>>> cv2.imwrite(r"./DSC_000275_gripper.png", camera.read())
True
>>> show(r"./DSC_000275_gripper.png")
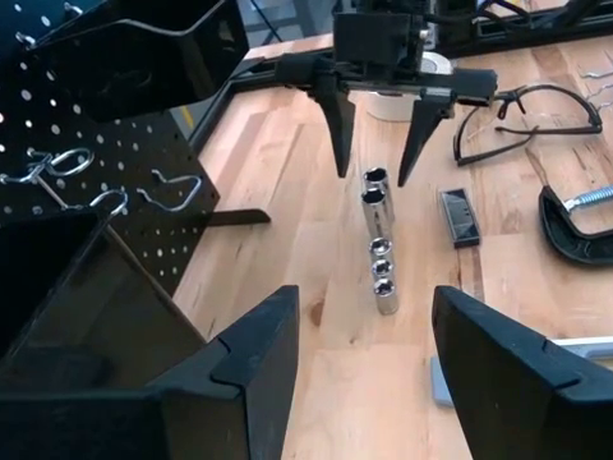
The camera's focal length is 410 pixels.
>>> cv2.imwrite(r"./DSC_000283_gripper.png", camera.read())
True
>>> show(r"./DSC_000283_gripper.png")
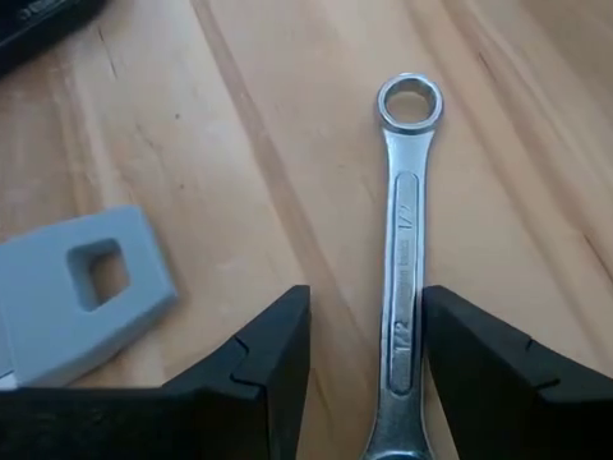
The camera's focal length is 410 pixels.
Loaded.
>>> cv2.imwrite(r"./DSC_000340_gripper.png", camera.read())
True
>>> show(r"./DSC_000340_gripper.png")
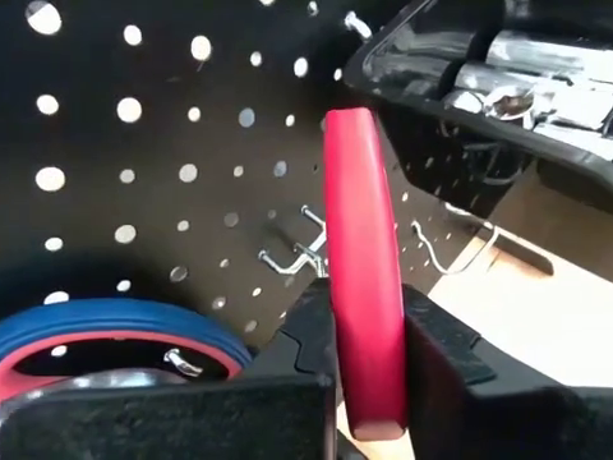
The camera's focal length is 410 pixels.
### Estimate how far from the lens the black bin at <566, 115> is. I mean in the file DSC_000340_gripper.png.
0.144 m

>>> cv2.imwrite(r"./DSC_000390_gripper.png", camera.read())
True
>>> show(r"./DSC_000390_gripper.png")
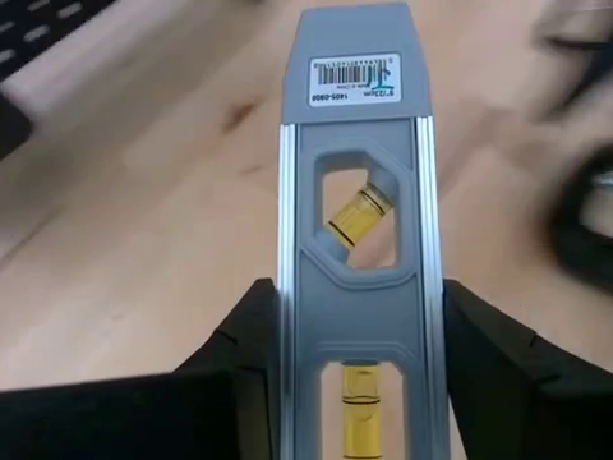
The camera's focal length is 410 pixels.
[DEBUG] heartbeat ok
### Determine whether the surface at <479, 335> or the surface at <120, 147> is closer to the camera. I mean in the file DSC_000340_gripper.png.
the surface at <479, 335>

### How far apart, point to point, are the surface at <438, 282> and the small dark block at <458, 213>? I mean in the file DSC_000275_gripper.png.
0.072 m

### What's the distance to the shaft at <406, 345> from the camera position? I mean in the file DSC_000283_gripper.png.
0.096 m

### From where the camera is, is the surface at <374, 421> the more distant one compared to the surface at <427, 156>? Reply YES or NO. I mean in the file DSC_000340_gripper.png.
NO

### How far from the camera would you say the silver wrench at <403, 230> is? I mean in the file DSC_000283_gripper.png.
0.106 m

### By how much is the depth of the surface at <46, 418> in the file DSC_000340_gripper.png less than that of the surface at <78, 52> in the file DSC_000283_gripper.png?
0.113 m

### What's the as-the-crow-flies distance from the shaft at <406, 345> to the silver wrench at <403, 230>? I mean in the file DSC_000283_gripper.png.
0.029 m

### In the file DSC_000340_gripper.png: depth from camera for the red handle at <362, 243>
0.080 m

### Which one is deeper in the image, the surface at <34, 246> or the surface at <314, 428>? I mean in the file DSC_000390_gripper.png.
the surface at <34, 246>

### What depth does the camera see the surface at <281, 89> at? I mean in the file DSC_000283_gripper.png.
0.131 m

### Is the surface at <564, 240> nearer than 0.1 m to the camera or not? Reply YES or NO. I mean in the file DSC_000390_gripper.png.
NO

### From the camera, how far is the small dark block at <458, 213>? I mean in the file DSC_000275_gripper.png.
0.370 m

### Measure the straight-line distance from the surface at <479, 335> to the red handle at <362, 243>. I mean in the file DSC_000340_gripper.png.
0.028 m

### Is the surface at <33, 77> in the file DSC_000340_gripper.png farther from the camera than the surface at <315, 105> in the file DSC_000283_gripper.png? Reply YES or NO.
NO

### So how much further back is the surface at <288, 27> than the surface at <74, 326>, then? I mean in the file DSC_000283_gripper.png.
0.037 m

